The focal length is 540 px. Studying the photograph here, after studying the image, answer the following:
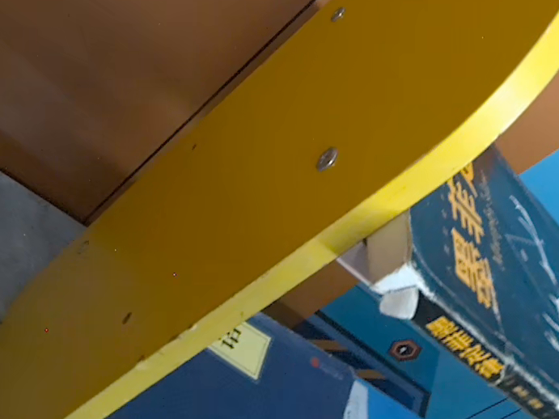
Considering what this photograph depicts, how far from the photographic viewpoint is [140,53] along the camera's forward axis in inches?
20.44

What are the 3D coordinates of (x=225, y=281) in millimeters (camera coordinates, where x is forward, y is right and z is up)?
(222, -19, -24)

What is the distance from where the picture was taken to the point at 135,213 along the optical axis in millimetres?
395

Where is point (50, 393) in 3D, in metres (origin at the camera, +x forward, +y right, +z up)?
(0.307, -0.108, -0.082)

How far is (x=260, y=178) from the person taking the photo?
25.3cm

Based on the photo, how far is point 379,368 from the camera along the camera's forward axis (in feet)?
2.541

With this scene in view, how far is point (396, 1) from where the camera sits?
24.7cm

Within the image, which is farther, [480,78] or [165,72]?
[165,72]

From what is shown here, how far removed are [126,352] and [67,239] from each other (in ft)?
1.266

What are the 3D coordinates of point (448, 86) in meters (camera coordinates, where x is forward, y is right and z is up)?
(0.170, 0.056, 0.038)

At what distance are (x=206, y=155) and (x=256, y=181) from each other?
9.3 cm

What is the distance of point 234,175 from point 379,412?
15.35 inches

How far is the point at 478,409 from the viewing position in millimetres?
817

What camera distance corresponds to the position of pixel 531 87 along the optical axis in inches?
5.88

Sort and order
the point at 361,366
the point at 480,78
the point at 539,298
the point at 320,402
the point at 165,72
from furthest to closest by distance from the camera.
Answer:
1. the point at 361,366
2. the point at 165,72
3. the point at 320,402
4. the point at 539,298
5. the point at 480,78

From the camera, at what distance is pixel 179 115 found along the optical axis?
0.555 m

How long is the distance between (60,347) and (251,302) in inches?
6.89

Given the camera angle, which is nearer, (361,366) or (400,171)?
(400,171)

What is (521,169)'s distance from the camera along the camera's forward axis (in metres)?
0.540

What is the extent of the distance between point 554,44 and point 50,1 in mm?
465

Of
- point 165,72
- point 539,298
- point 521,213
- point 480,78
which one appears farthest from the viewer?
point 165,72

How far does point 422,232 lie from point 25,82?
484 millimetres
